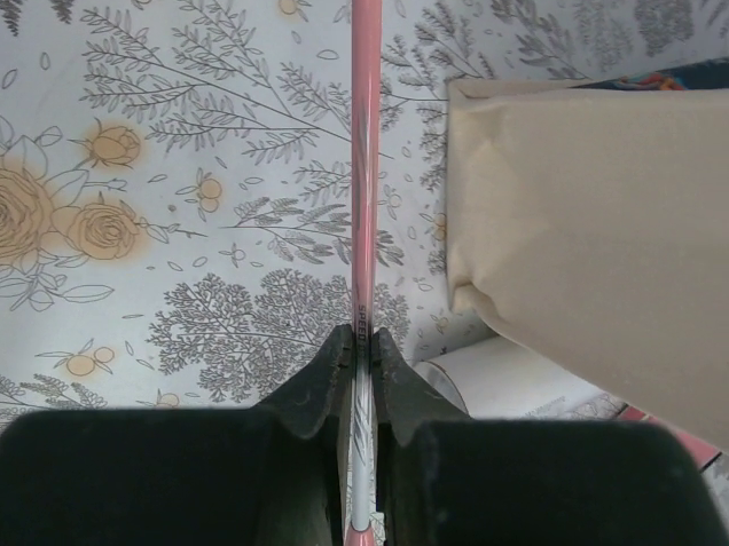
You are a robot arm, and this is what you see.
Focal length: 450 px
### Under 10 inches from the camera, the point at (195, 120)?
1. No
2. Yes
2.

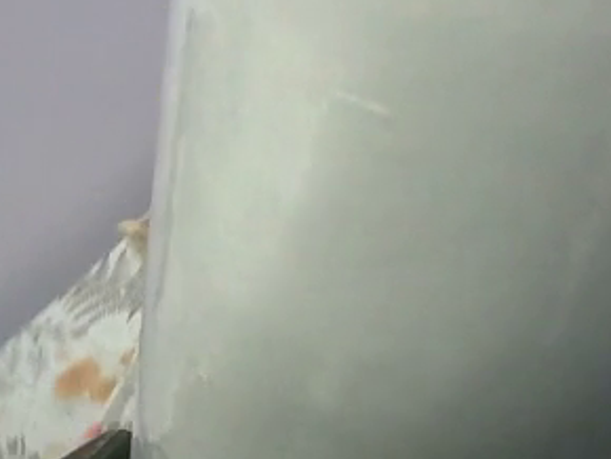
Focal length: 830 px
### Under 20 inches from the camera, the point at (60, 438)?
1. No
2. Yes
1.

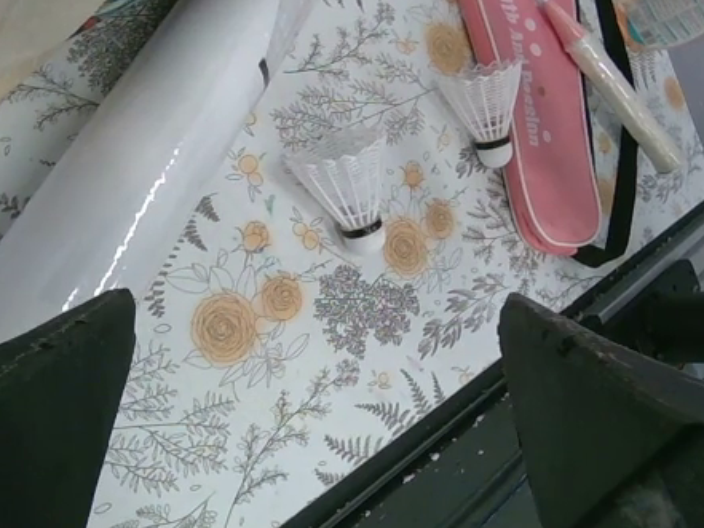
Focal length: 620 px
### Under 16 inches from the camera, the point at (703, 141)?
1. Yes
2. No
2.

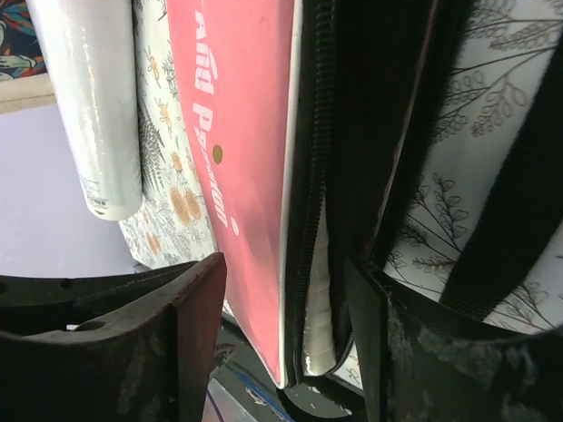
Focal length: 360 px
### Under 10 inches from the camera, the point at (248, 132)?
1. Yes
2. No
1.

